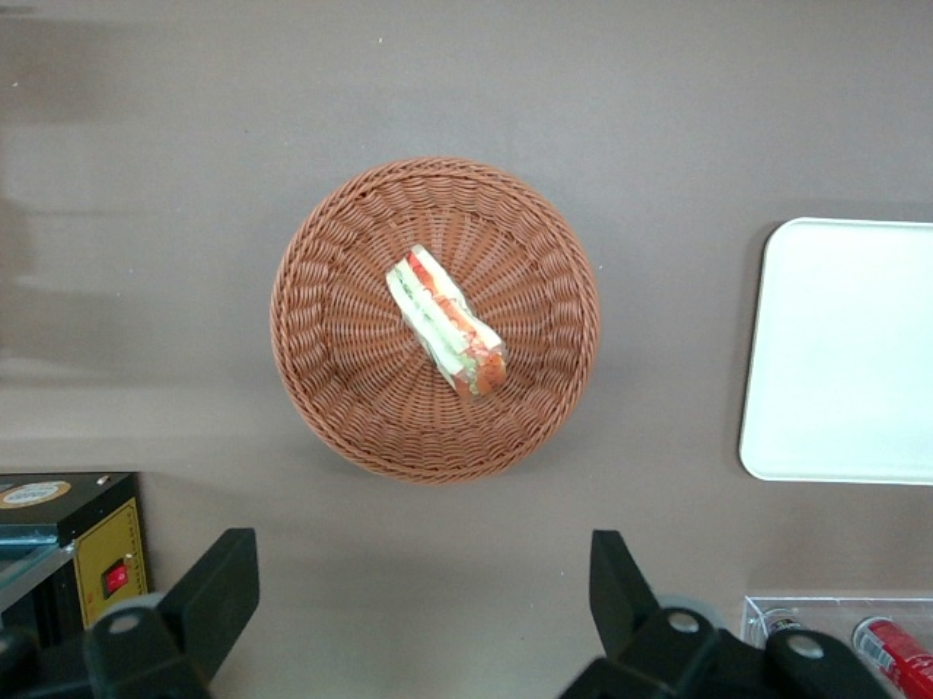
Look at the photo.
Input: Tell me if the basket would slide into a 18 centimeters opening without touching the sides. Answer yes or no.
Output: No
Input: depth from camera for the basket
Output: The range from the camera to the basket is 54.3 centimeters.
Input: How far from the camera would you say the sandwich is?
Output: The photo places the sandwich at a depth of 45.6 centimeters.
